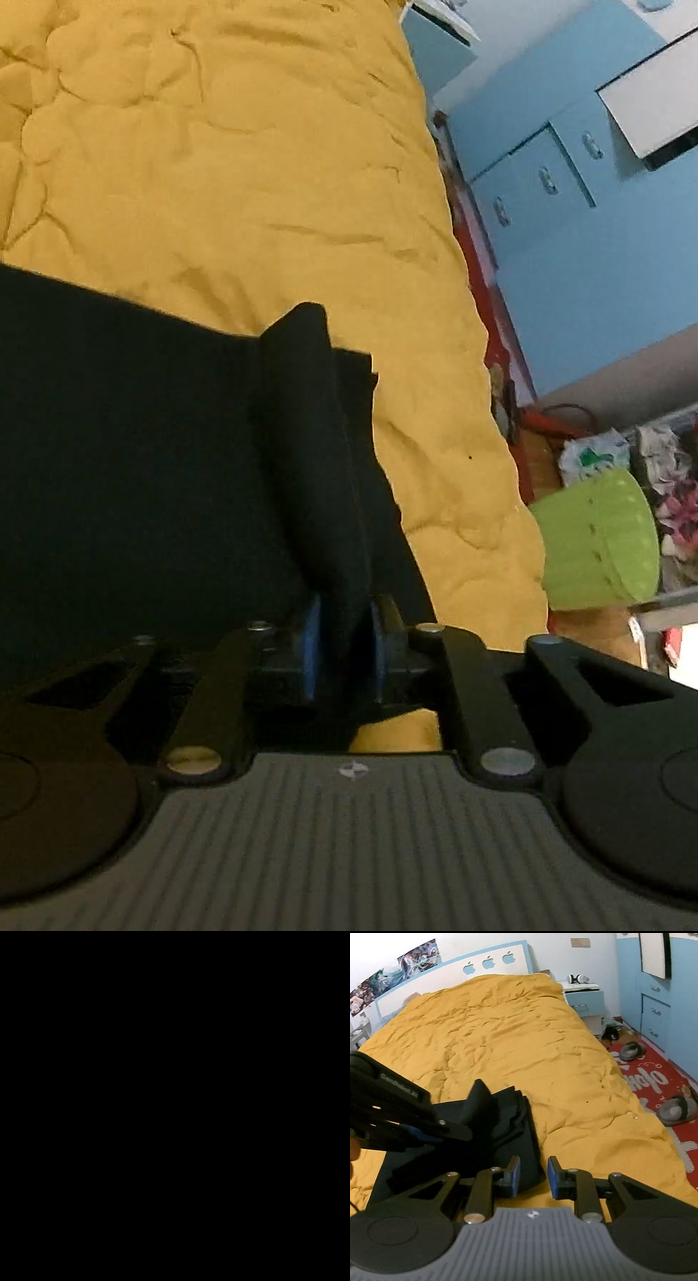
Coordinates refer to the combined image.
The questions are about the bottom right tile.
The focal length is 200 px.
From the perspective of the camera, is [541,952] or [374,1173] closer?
[374,1173]

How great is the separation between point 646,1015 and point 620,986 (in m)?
0.48

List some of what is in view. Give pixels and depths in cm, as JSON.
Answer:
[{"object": "red rug", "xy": [697, 1147], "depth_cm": 67.7}]

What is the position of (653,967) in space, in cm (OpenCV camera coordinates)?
(85.0, -94.6, 87.3)

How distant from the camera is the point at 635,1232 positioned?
1.71 inches

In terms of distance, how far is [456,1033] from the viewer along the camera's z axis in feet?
2.47

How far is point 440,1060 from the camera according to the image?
56.0 cm

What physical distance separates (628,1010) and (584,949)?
2.349 feet

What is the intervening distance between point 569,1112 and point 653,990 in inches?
55.59

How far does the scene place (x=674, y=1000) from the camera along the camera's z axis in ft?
2.72

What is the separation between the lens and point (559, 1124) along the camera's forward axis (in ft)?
0.91

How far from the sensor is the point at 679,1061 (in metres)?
1.01

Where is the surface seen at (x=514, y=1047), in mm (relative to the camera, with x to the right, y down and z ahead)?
(-28, -168, 543)

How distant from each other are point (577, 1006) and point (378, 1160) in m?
1.47

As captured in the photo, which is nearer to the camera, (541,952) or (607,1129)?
(607,1129)

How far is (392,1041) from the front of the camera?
103.5cm

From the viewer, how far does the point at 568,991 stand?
1.26 metres

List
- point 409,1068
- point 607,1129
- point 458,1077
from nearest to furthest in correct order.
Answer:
point 607,1129, point 458,1077, point 409,1068
